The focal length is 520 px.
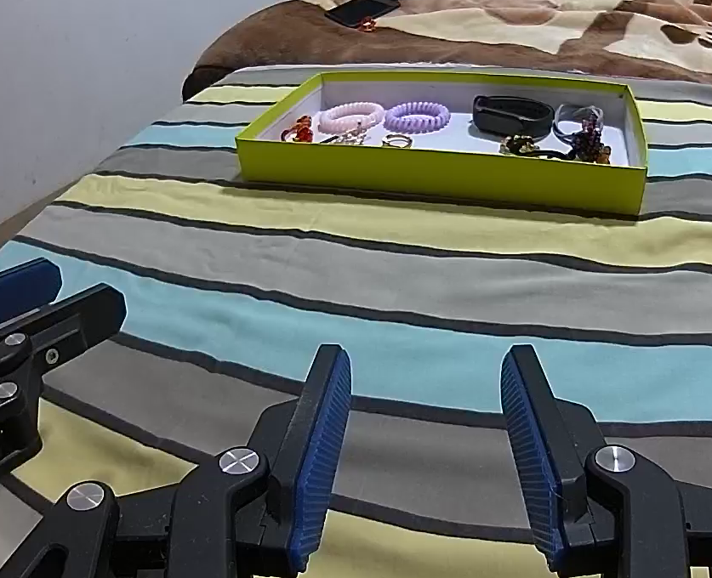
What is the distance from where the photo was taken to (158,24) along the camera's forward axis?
142.9cm

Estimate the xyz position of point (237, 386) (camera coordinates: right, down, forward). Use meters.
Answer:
(-0.053, 0.044, 0.227)

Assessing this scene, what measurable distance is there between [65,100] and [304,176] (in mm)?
1391

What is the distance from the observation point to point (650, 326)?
214mm

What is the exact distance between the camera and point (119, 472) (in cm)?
19.4

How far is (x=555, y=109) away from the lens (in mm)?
391

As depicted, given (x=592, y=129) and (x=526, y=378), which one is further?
(x=592, y=129)

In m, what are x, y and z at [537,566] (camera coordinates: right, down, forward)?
(0.055, 0.092, 0.145)

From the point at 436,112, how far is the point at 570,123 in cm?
11.2

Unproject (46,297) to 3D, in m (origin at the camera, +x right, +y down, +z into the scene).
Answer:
(-0.130, 0.007, 0.192)

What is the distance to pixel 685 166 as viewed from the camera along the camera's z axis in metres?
0.308

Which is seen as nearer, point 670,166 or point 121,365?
point 121,365

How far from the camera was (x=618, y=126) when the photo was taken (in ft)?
1.208

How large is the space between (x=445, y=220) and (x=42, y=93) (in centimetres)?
149.2

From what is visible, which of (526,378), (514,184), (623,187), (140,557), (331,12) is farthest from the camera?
(331,12)

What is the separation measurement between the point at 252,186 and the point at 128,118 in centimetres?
140.1

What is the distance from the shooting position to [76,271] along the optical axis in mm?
315

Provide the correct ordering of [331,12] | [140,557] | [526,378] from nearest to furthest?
1. [140,557]
2. [526,378]
3. [331,12]

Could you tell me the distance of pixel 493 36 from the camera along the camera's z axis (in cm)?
81.0

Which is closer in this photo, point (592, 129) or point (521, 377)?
point (521, 377)

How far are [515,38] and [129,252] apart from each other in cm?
73.8

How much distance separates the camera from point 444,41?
821mm

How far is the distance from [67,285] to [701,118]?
511 millimetres
